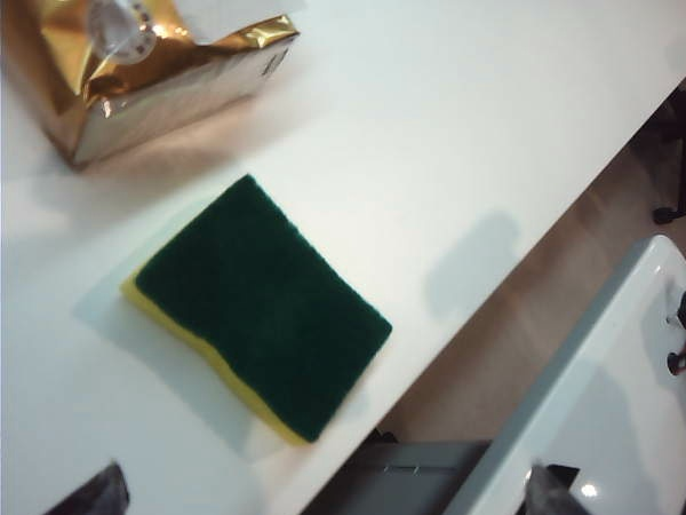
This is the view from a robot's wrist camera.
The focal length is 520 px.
Q: How far do the fingertips need to slide left or right to match up with the sponge?
A: It comes to 4.9 cm to the left.
Q: Going 20 cm along the direction the fingers point: short of the sponge still? (yes/no)
A: No.
